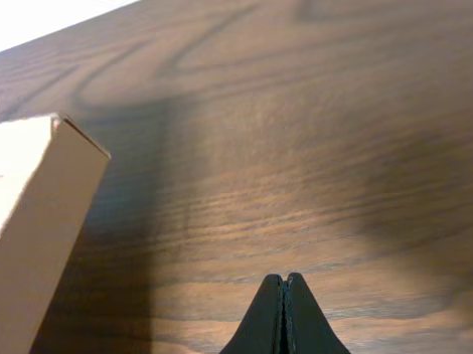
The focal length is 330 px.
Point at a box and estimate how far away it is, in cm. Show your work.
Position in the image: (35, 162)
Opposite edges: (36, 117), (36, 334)
Apparent span = 334 − 117 = 217 px
Physical span ≈ 11.3 cm
Depth = focal length × physical span / apparent span = 330 × 11.3 / 217 = 17.2 cm
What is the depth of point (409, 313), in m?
0.191
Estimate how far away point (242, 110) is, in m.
0.268
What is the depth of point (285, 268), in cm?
21.9
